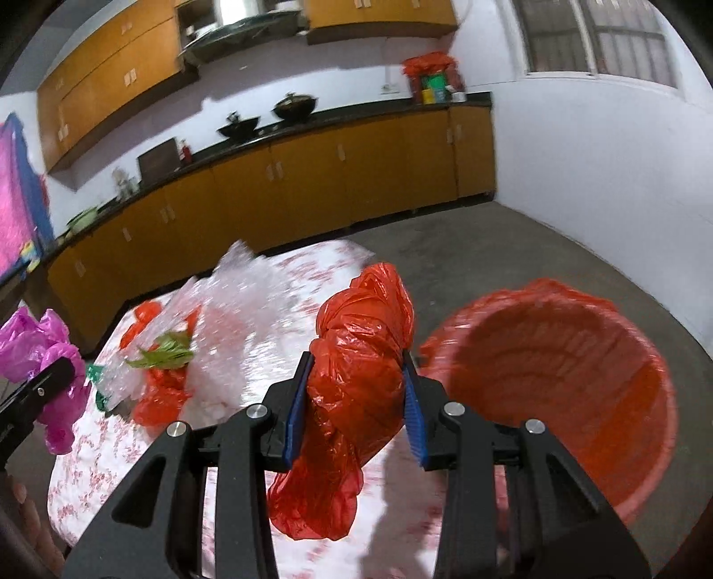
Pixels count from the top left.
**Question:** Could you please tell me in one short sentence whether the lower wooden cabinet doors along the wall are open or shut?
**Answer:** The lower cabinet doors are shut.

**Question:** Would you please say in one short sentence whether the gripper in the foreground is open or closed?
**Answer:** The gripper's jaws are partly open, with a gap between their tips.

**Question:** The crumpled red plastic bag located at x=361, y=370 — depth, in m?
**Answer:** 0.09 metres

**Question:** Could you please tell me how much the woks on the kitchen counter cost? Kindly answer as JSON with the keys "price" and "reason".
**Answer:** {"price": null, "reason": "The photo doesn't show what the woks cost, so I can't tell."}

**Question:** Out of the surface at x=548, y=152 and the surface at x=496, y=176, which one is the farther away?
**Answer:** the surface at x=496, y=176

**Question:** What's the z-distance of the surface at x=222, y=227 from the camera, in m?
**Answer:** 1.56 metres

**Question:** Please tell me whether the surface at x=349, y=239 or the surface at x=469, y=236 is farther from the camera.
**Answer:** the surface at x=349, y=239

